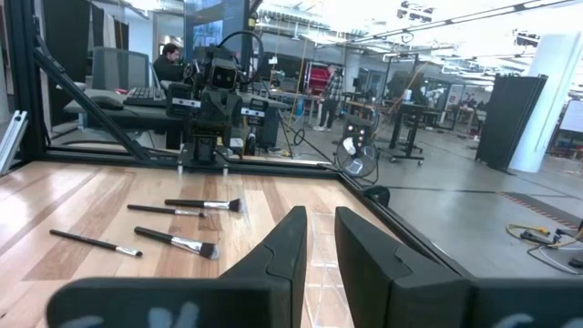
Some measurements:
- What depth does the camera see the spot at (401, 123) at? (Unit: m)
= 4.83
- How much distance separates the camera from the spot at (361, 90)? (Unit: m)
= 4.99
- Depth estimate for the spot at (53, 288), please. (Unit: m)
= 0.32
